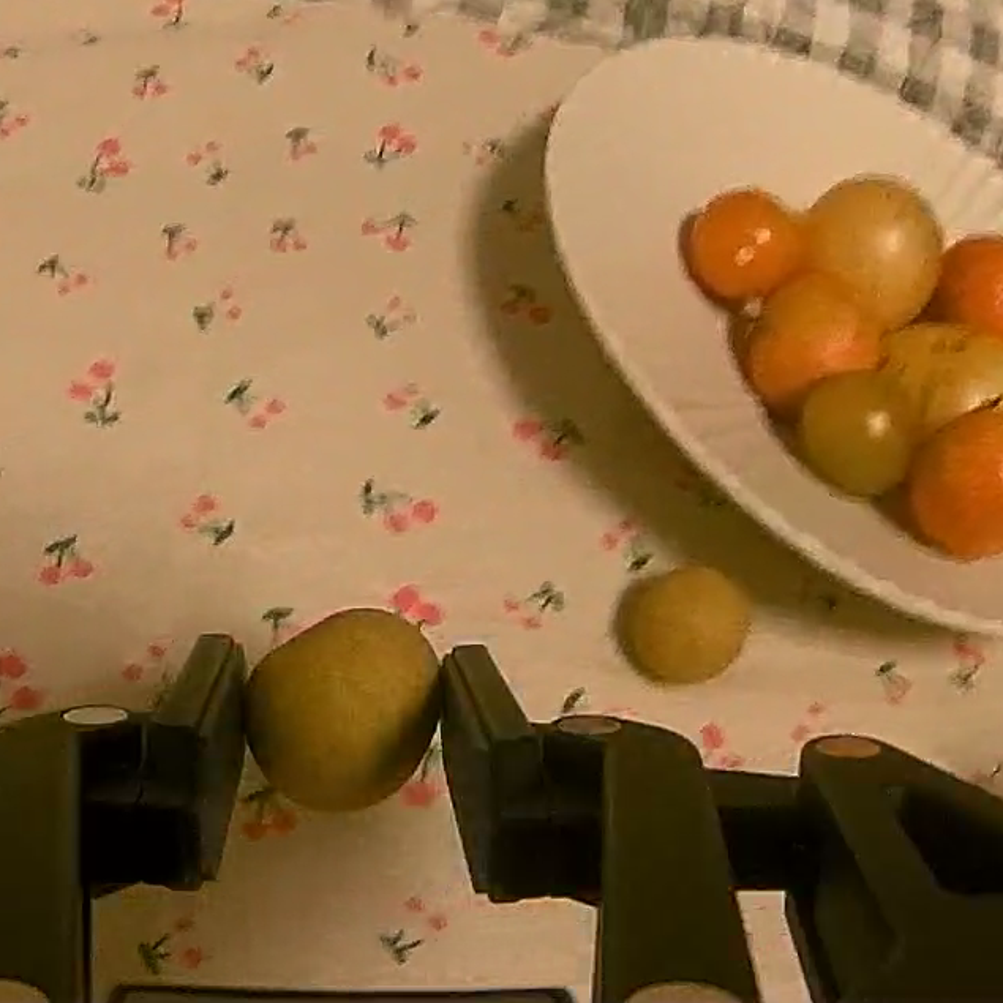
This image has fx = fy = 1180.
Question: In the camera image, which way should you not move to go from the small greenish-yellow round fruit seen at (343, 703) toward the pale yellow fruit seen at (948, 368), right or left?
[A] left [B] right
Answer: [A]

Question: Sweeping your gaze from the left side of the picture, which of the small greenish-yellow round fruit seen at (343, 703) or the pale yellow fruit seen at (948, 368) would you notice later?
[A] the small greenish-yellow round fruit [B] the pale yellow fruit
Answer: [B]

